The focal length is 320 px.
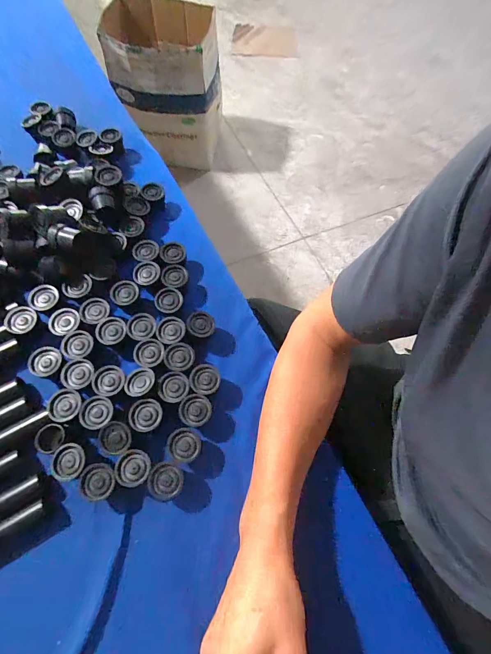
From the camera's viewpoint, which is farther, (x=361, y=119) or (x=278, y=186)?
(x=361, y=119)

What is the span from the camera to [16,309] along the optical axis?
1.287 ft

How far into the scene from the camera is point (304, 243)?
133.3cm

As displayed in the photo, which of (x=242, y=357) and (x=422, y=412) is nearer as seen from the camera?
(x=422, y=412)

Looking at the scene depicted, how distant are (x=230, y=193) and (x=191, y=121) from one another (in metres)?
0.308

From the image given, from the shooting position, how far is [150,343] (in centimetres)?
38.7

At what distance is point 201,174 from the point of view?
55.41 inches

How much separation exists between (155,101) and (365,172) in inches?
38.91

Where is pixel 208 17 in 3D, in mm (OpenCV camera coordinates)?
(-126, -1062, 1105)

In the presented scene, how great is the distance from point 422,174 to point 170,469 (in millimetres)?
1730

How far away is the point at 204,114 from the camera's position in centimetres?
124.1

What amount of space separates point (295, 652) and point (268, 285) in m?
1.149

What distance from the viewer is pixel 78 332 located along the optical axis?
387 millimetres

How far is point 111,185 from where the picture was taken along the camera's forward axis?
1.446ft

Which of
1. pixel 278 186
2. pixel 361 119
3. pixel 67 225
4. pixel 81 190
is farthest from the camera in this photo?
pixel 361 119

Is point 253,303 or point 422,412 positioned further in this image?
point 253,303

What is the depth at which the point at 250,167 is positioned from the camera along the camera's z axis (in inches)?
58.90

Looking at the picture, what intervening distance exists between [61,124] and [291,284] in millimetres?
892

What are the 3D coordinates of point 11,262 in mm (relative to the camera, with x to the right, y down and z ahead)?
(-295, -81, 406)

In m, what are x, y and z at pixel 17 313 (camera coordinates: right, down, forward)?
(-0.276, -0.017, 0.390)

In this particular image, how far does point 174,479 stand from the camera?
33.1 cm

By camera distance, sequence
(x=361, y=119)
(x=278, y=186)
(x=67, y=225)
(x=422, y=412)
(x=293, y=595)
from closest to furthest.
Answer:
(x=293, y=595) < (x=422, y=412) < (x=67, y=225) < (x=278, y=186) < (x=361, y=119)

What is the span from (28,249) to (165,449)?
0.982 ft
